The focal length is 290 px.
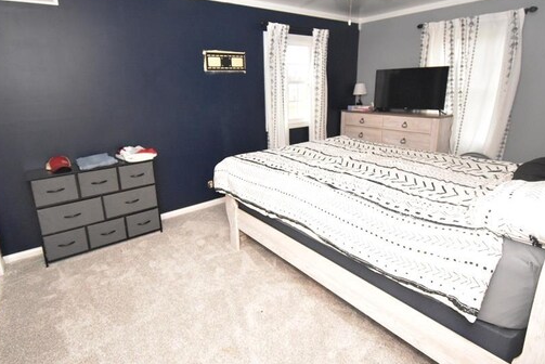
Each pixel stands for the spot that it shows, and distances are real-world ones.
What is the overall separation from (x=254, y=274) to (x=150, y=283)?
0.78m

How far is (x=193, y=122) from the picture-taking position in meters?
3.28

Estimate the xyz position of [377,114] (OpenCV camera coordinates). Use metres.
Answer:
(1.47, -0.96, 4.06)

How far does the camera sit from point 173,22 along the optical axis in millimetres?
2886

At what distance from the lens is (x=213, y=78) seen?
3.30m

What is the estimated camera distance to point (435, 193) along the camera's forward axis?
1658mm

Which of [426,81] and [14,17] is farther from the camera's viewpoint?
[426,81]

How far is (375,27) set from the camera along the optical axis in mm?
4393

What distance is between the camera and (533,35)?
317cm

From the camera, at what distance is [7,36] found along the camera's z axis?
2162 millimetres

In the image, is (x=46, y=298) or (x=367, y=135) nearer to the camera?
(x=46, y=298)

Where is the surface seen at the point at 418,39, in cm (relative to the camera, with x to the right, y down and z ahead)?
(203, -200, 398)

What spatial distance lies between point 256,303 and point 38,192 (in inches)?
75.1

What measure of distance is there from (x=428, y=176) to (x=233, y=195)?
1472mm

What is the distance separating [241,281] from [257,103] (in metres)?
2.33

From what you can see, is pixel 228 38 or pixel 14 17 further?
pixel 228 38

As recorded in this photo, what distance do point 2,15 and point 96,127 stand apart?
1.05 m

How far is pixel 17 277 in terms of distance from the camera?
7.53 feet

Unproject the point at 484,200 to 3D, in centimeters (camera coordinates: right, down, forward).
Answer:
(92, 8, 130)

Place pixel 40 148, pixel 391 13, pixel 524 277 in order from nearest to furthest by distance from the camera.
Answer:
pixel 524 277 → pixel 40 148 → pixel 391 13

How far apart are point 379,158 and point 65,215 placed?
2637 millimetres

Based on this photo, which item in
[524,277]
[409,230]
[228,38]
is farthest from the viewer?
[228,38]

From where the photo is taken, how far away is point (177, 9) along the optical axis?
9.44 ft
